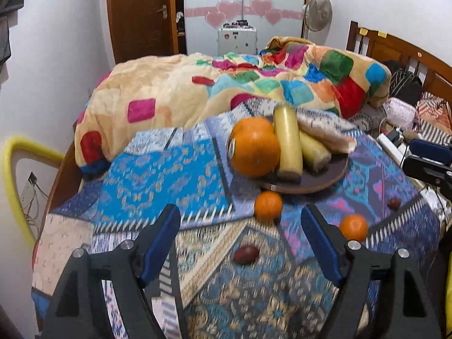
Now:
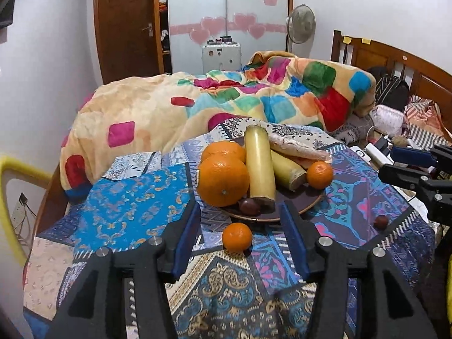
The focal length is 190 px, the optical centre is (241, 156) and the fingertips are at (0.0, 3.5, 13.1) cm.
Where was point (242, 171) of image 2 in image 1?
[275, 145]
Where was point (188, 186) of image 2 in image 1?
[217, 159]
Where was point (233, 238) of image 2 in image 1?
[265, 206]
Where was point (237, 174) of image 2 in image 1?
[271, 146]
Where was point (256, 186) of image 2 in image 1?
[285, 160]
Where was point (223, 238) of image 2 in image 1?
[255, 206]
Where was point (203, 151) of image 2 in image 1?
[234, 126]
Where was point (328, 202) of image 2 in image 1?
[347, 180]
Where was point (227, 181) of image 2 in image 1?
[261, 153]
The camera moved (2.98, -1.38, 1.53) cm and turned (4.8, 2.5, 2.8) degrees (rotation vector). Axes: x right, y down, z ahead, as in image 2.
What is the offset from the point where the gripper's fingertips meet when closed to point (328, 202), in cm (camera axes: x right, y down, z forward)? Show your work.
In image 1: (347, 180)
Lens distortion: too large to triangulate
Depth by eye ≈ 24.3 cm
Right of the camera ≈ 12.3 cm
Down from the camera ≈ 6.5 cm
Offset = (right, down, depth) - fingertips = (12.3, 6.5, 24.3) - (0.0, 3.5, 13.1) = (12.3, 3.0, 11.2) cm
Would the fingertips close on that exact spot? no
